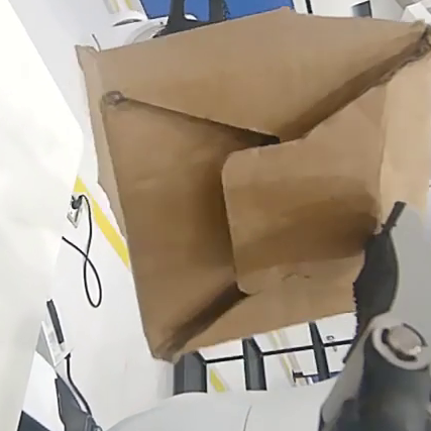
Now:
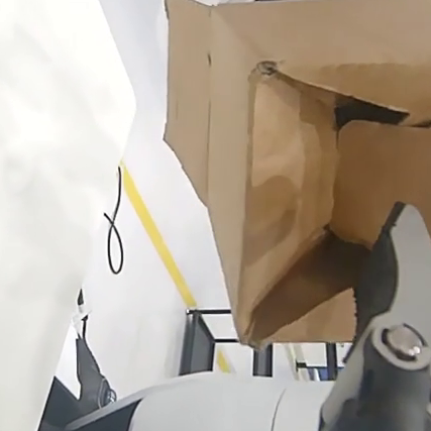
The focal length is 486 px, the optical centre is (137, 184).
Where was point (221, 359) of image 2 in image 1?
[214, 378]
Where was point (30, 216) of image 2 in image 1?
out of view
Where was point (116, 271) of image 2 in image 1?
[96, 304]
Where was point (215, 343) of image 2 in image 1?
[206, 364]
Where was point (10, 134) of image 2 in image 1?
out of view
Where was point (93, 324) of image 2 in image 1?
[77, 361]
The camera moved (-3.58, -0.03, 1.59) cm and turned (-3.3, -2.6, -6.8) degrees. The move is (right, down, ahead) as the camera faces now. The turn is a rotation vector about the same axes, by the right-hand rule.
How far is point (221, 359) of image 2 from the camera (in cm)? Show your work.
Match in image 1: (214, 378)
Lens distortion: small
With the camera's turn undone = (214, 378) rotated by (3.3, 2.6, 6.8) degrees = (213, 356)
Parallax in x = 213 - 221 = -8 px, too small to triangulate
Estimated depth ~ 285.3 cm
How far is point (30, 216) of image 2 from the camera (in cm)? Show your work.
Match in image 1: out of view, so can't triangulate
Estimated depth ~ 48.7 cm
